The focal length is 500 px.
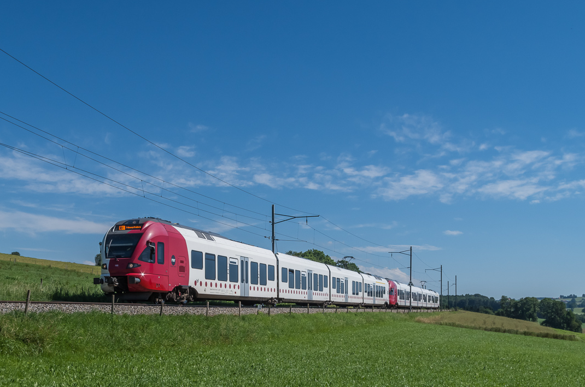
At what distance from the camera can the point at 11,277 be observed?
138 ft

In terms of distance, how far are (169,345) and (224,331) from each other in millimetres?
4500

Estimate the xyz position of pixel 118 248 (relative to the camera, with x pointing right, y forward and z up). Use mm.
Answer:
(-8141, 23606, -2578)

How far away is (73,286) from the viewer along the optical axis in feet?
108

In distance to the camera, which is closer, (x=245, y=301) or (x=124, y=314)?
(x=124, y=314)

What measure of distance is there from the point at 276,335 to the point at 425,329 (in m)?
24.6

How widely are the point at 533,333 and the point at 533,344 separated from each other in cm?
1795

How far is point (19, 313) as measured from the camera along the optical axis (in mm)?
16532

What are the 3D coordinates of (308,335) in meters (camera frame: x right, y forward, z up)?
(0.96, 30.69, -8.73)

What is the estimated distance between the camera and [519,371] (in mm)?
22938

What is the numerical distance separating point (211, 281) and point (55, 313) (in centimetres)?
1052

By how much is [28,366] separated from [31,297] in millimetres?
11879

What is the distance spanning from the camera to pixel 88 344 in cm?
1722

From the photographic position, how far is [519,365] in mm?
25562

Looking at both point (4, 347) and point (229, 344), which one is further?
point (229, 344)

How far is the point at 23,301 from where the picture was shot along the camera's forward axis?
18103mm

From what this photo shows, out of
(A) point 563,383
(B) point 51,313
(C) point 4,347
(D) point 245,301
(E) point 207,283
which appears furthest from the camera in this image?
(D) point 245,301

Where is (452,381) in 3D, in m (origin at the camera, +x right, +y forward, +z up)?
(5.85, 18.19, -6.87)

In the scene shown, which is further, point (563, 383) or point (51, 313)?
point (563, 383)

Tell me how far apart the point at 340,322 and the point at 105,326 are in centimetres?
2375

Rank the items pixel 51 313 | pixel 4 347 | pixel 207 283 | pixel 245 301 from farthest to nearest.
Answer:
1. pixel 245 301
2. pixel 207 283
3. pixel 51 313
4. pixel 4 347

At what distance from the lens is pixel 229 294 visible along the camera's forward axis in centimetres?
2943

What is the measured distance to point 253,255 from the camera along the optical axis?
107ft
